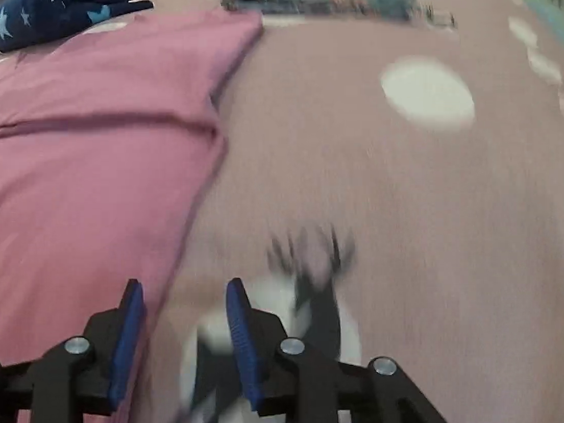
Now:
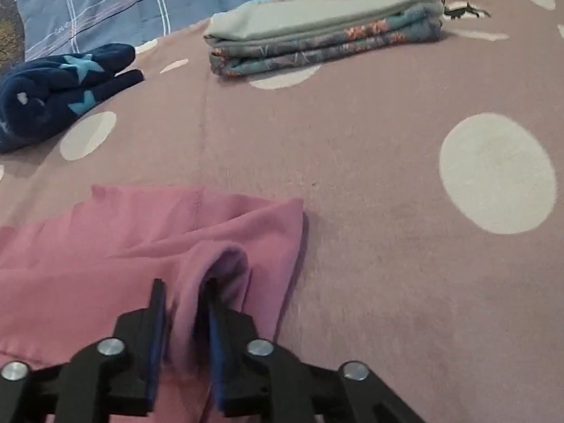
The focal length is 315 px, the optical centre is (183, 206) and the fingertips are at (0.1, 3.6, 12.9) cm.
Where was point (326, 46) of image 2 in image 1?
[315, 7]
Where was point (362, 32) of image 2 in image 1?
[346, 2]
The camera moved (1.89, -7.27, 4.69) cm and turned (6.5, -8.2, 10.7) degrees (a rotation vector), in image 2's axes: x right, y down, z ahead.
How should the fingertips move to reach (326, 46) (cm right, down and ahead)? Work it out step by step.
Match in image 1: (315, 7)
Lens distortion: too large to triangulate
Estimated depth ≈ 20.4 cm
Right of the camera ≈ 11.2 cm
Down from the camera ≈ -12.5 cm
Offset = (right, down, depth) - fingertips = (11.2, -12.5, 20.4) - (0.1, 3.6, 12.9) = (11.1, -16.1, 7.5) cm
Between the fingers? no
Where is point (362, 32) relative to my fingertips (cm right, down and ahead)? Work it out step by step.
Match in image 1: (346, 2)
Lens distortion: too large to triangulate
Estimated depth ≈ 18.6 cm
Right of the camera ≈ 13.8 cm
Down from the camera ≈ -13.5 cm
Offset = (right, down, depth) - fingertips = (13.8, -13.5, 18.6) - (0.1, 3.6, 12.9) = (13.7, -17.1, 5.7) cm
Between the fingers? no
